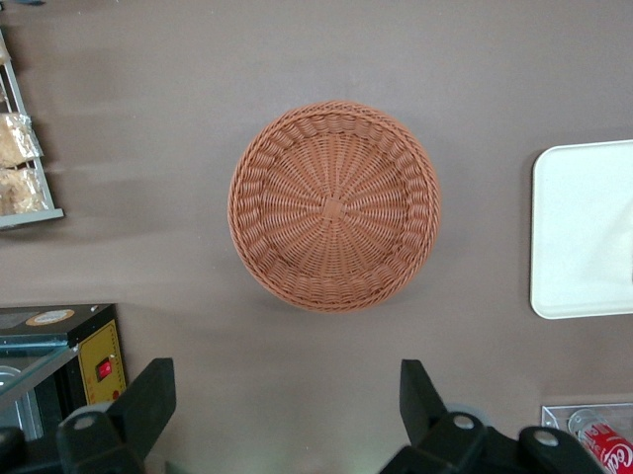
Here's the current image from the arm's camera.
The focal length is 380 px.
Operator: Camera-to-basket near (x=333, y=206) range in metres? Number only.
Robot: 0.570
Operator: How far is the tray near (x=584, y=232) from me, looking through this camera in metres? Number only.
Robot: 0.575
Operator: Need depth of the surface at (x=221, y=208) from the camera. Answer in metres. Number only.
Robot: 0.589
